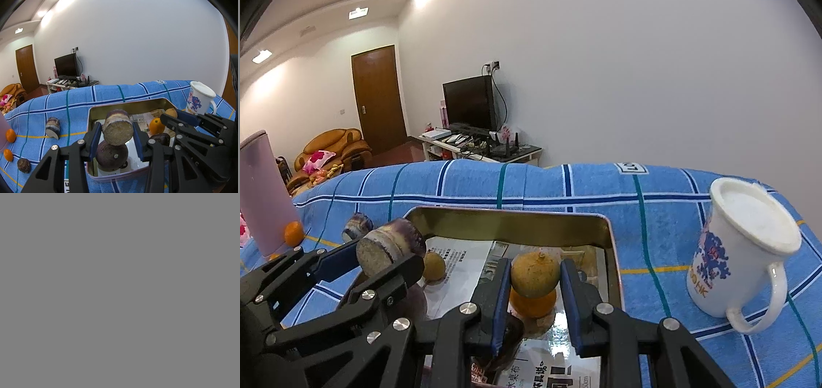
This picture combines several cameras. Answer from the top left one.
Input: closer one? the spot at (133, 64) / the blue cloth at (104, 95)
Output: the blue cloth at (104, 95)
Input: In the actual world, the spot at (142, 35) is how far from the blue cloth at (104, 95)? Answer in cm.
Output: roughly 107.6 centimetres
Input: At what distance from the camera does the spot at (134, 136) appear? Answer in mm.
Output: roughly 97 millimetres
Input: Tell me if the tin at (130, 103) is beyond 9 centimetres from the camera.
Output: yes
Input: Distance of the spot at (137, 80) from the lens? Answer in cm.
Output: roughly 121.8 centimetres
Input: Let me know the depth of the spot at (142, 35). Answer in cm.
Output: roughly 86.9 centimetres
